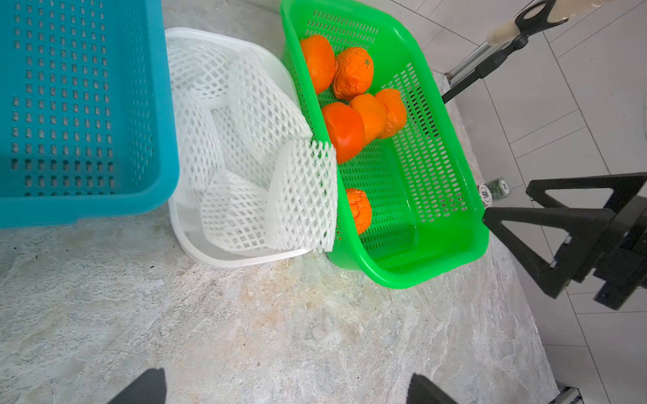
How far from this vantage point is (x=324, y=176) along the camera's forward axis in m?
0.27

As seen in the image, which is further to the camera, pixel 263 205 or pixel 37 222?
pixel 263 205

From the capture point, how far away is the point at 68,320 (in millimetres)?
188

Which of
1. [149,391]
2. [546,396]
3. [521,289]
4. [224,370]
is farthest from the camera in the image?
[521,289]

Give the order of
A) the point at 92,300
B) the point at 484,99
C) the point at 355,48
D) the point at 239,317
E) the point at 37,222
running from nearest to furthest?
the point at 37,222 → the point at 92,300 → the point at 239,317 → the point at 355,48 → the point at 484,99

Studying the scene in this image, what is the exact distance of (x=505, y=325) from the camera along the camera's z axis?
53.6 centimetres

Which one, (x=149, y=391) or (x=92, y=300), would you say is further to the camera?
(x=92, y=300)

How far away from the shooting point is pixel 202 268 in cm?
26.1

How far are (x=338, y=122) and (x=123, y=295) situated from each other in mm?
299

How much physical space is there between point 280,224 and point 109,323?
17.1cm

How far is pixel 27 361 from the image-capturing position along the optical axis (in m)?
0.17

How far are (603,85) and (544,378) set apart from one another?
0.54 m

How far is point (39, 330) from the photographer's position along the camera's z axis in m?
0.18

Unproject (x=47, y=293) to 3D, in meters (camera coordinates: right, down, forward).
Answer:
(-0.226, 0.070, 0.186)

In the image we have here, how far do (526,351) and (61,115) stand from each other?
792 millimetres

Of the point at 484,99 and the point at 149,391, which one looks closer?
the point at 149,391

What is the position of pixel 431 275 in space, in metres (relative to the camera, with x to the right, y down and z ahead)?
(0.119, 0.079, 0.314)

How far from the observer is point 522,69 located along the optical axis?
701 millimetres

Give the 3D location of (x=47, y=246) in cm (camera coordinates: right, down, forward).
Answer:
(-23.5, 3.5, 19.6)

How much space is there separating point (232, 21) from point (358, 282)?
406 millimetres

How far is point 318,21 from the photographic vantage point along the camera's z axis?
0.41 metres

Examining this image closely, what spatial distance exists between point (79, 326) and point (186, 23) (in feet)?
1.20

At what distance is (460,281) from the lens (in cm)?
50.6
